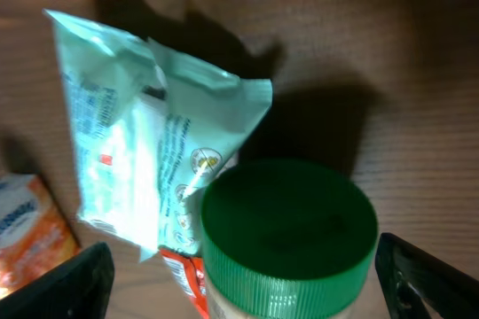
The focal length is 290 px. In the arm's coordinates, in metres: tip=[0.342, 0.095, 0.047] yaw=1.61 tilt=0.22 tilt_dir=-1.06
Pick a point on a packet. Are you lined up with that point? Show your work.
Packet: at (16, 242)
Where the gripper would land: (237, 263)
Gap right in the picture: about -0.137 m
Gap up in the picture: about -0.048 m (measured in the arm's xy plane; from this camera angle, the point appears above the landing spot)
Picture right, in the arm's axes = (cos(yaw), sin(yaw)) = (cos(1.61), sin(1.61)) = (-0.039, 0.999)
Picture up, in the arm's axes = (-sin(yaw), cos(yaw)) = (-0.999, -0.039)
Move = gap right * picture right + gap up * picture up = -0.137 * (-0.039, 0.999) + (-0.048) * (-0.999, -0.039) = (0.053, -0.135) m
New position = tip + move = (0.342, 0.095) + (0.053, -0.135) = (0.395, -0.040) m
Distance to move = sqrt(0.053^2 + (-0.135)^2) = 0.145 m
Lined up (within 0.02 m)? 0.145 >= 0.02, so no
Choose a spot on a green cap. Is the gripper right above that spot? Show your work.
Green cap: at (288, 217)
Where the gripper would land: (237, 263)
Gap right in the picture: about 0.015 m
Gap up in the picture: about 0.008 m
Picture right, in the arm's axes = (cos(yaw), sin(yaw)) = (cos(1.61), sin(1.61)) = (-0.039, 0.999)
Picture up, in the arm's axes = (-sin(yaw), cos(yaw)) = (-0.999, -0.039)
Move = gap right * picture right + gap up * picture up = 0.015 * (-0.039, 0.999) + 0.008 * (-0.999, -0.039) = (-0.009, 0.015) m
New position = tip + move = (0.342, 0.095) + (-0.009, 0.015) = (0.333, 0.110) m
Distance to move = sqrt((-0.009)^2 + 0.015^2) = 0.017 m
Lined up (within 0.02 m)? 0.017 < 0.02, so yes
